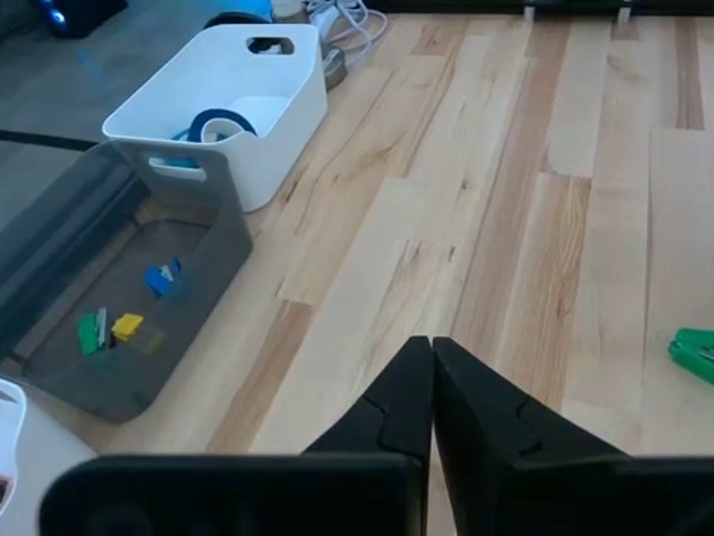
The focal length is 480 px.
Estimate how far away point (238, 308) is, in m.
0.367
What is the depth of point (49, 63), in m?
2.817
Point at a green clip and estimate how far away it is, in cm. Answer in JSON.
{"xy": [710, 352], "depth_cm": 28.0}
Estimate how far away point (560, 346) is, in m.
0.311
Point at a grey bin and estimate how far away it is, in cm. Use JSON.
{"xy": [119, 216], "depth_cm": 42.9}
